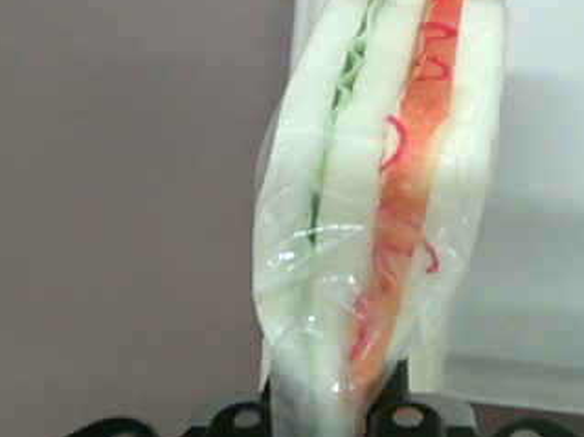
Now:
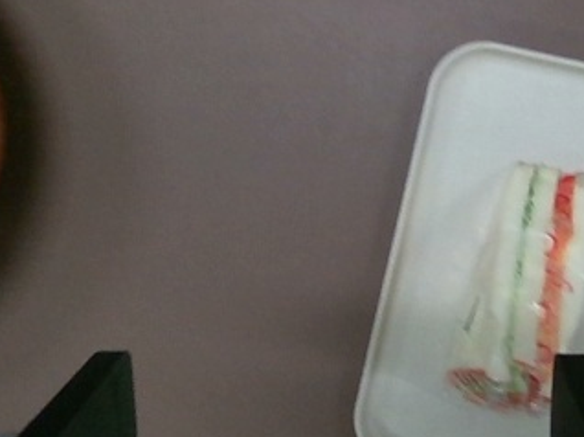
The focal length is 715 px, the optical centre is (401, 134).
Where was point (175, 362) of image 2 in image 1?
[45, 283]
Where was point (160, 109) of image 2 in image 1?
out of view
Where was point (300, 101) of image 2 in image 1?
out of view
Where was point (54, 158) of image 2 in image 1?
out of view
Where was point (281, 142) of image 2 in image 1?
out of view
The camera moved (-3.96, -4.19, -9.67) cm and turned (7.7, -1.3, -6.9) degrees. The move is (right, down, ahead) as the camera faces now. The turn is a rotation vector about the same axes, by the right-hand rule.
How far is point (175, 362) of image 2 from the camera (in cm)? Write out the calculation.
Match in image 1: (45, 283)
Lens distortion: small
Without the rotation = (45, 283) rotated by (-7.7, 1.3, 6.9) degrees = (32, 339)
Parallax in x = 32 - 175 = -143 px
Pixels from centre = 32 - 401 = -369 px
Depth = (focal length · move right - pixels from centre · move ahead) / parallax = (715 · (-3.96) - (-369) · (-9.67)) / (-143) = (-2831.4 - 3568.23) / (-143) = -6399.63 / (-143) = 44.8 cm
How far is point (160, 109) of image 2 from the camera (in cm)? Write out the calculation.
Match in image 1: out of view, so can't triangulate
Depth ≈ 45.2 cm
